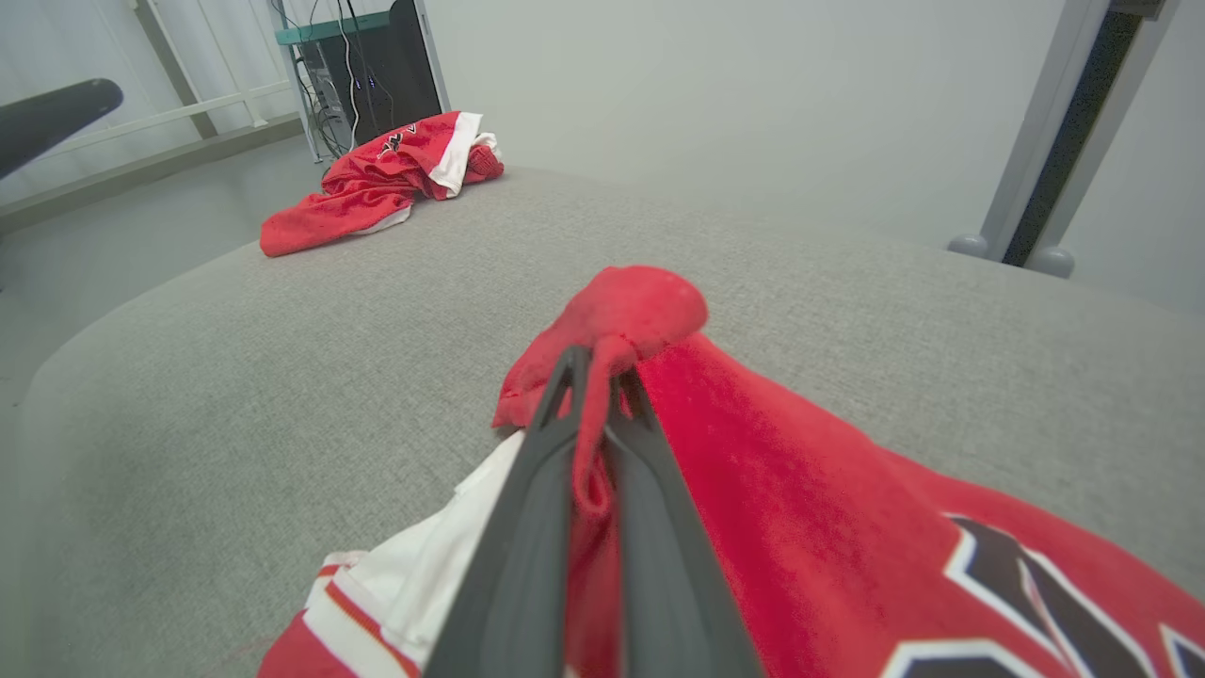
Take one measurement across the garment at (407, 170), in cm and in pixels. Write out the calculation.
Physical size ~ 23.7 cm
Opposite edges: (260, 240), (488, 132)
Size in the image = sqrt((488 - 260)**2 + (240 - 132)**2) = 252 px
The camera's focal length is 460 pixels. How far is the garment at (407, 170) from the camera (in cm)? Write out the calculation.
Depth = focal length * physical size / size in the image = 460 * 23.7 / 252 = 43.3 cm
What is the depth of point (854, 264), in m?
0.286
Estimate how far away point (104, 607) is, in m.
0.169
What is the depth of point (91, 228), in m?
1.858
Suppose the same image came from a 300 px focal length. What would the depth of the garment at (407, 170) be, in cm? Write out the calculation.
Depth = focal length * physical size / size in the image = 300 * 23.7 / 252 = 28.2 cm
